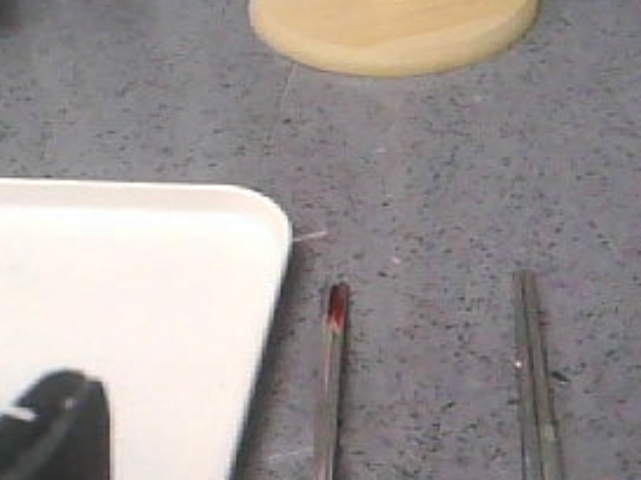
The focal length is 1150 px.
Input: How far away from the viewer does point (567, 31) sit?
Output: 554 millimeters.
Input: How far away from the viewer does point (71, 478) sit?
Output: 106 millimeters.
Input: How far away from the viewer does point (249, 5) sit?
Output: 596 millimeters.
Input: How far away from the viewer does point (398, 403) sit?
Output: 379 millimeters.
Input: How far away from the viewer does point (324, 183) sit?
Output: 472 millimeters.
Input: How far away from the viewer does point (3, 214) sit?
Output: 467 millimeters.
